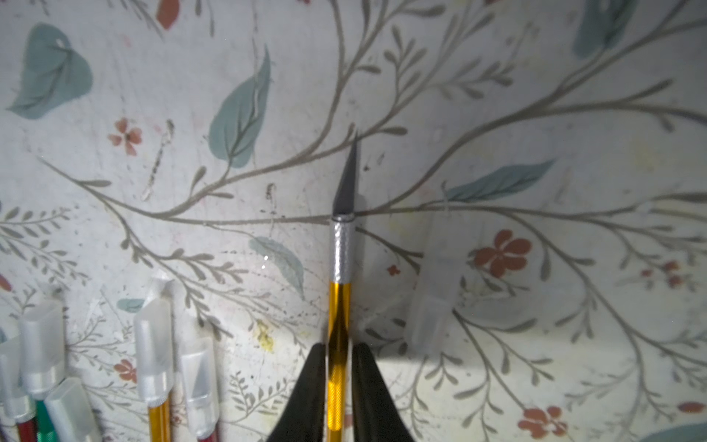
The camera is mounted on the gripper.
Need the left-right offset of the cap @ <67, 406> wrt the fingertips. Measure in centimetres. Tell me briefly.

Best guess: 13.1 cm to the left.

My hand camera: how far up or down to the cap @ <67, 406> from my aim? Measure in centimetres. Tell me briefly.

Should be 3.9 cm down.

